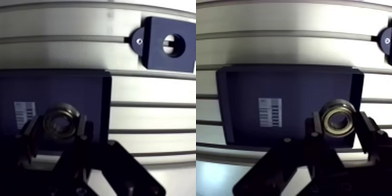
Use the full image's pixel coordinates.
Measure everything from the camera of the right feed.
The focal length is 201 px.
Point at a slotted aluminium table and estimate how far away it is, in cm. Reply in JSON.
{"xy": [292, 49], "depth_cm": 28.4}
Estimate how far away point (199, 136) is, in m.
0.34
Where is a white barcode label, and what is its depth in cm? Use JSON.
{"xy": [270, 112], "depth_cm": 31.3}
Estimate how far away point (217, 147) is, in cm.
35.0
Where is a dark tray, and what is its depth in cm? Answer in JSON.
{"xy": [308, 88], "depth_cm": 30.0}
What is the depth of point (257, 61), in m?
0.29
